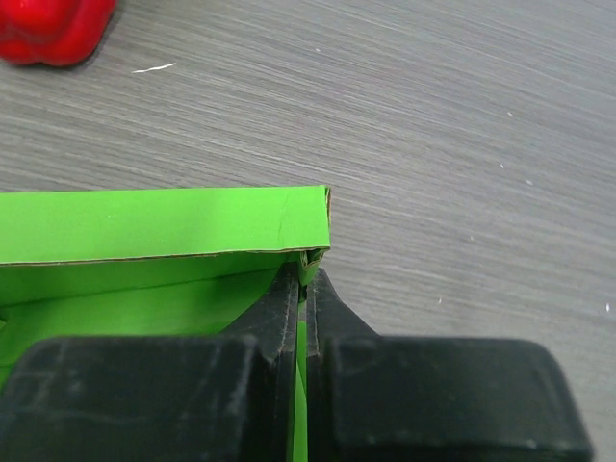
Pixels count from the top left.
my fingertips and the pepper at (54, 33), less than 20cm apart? yes
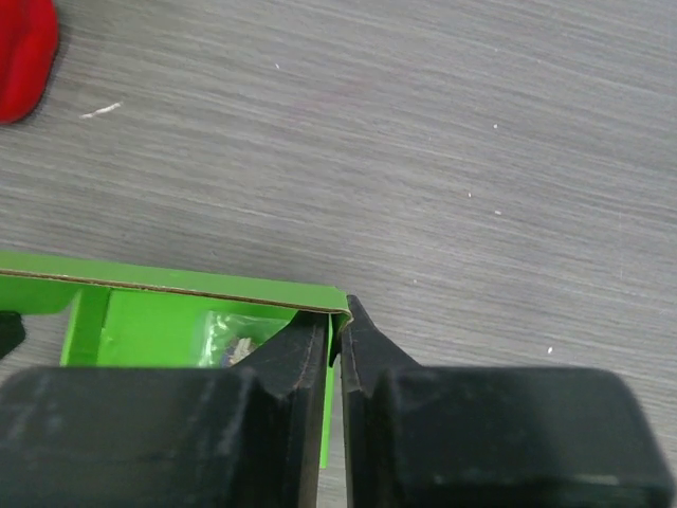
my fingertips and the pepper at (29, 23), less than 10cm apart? no
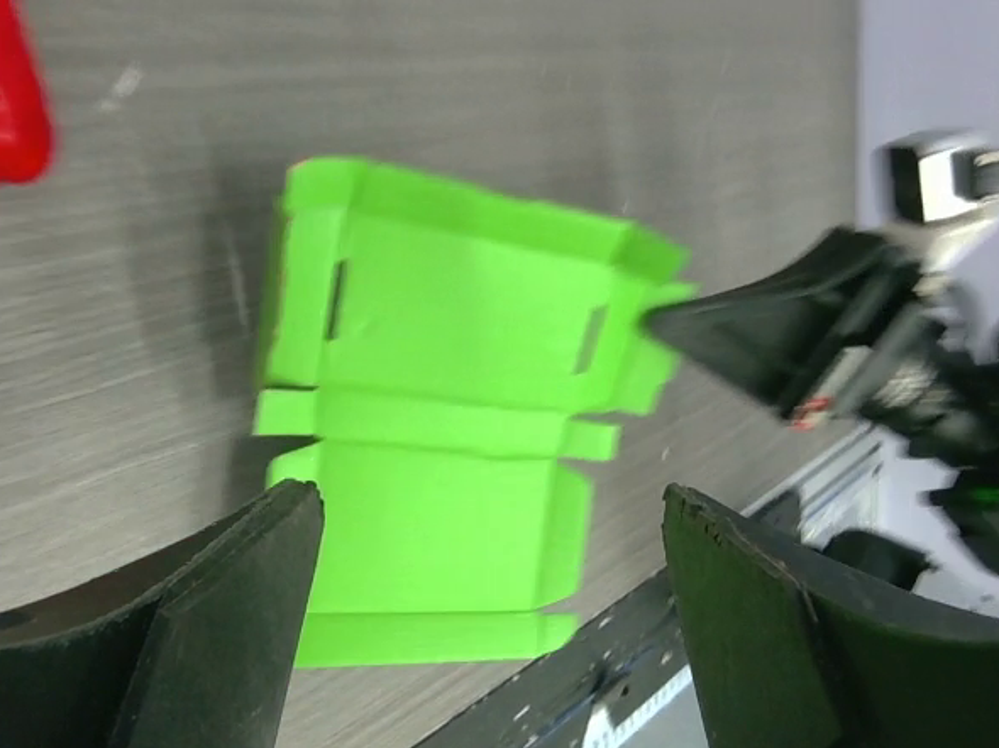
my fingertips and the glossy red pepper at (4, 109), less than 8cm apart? no
